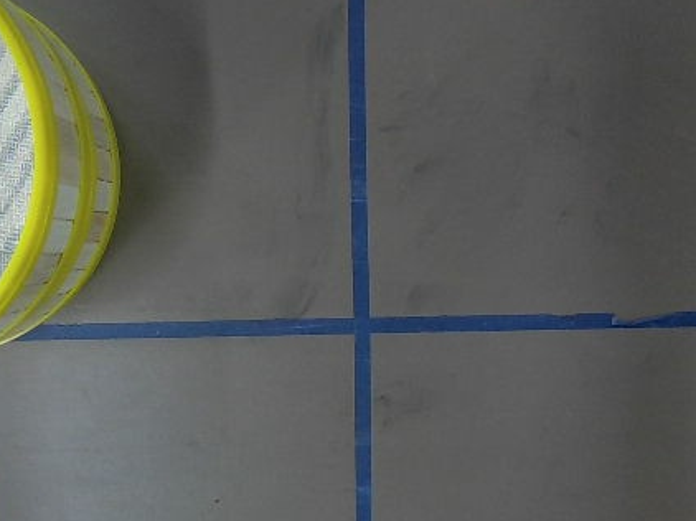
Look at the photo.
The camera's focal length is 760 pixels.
The steamer near (x=86, y=183) has a depth from the camera of 39.4 cm.
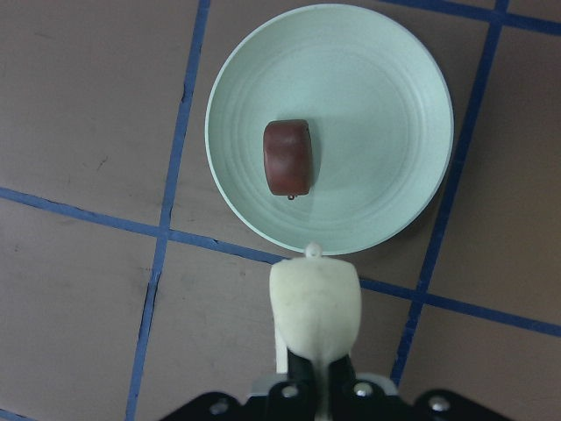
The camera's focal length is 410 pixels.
The cream-white oblong bun near (x=316, y=303) has a depth from the camera of 15.6 cm.
